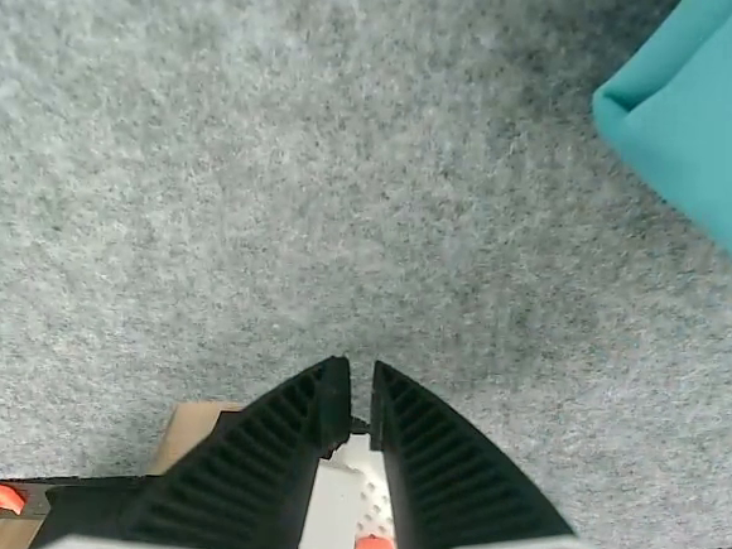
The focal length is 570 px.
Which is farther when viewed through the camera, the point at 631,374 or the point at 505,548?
the point at 631,374

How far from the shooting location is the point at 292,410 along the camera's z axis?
0.113 m

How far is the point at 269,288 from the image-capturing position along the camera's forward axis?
20.1cm

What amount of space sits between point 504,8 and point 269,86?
0.211 feet

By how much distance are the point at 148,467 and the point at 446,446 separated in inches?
8.72

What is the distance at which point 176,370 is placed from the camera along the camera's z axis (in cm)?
23.3

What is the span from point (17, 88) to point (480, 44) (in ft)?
0.428

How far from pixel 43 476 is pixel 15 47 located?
21.3 centimetres

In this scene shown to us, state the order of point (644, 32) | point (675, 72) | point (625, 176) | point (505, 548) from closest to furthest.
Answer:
1. point (505, 548)
2. point (675, 72)
3. point (644, 32)
4. point (625, 176)

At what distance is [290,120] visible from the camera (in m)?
0.163

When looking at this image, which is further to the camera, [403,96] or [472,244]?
[472,244]

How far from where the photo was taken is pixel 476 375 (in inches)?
8.44

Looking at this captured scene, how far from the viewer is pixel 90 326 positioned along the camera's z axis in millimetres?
223

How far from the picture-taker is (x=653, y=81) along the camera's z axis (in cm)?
11.4

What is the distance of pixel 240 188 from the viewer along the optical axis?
0.178 metres

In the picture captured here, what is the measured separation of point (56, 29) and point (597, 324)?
0.608ft

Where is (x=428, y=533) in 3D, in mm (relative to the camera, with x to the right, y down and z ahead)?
(9, 38, 83)

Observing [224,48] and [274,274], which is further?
[274,274]

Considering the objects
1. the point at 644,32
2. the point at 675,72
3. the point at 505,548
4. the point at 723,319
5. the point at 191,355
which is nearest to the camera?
the point at 505,548

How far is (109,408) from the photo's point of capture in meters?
0.253

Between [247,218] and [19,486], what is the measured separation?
227 mm

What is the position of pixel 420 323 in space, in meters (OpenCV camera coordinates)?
(0.020, 0.018, 0.203)

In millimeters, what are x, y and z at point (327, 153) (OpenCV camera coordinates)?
(-11, -35, 167)
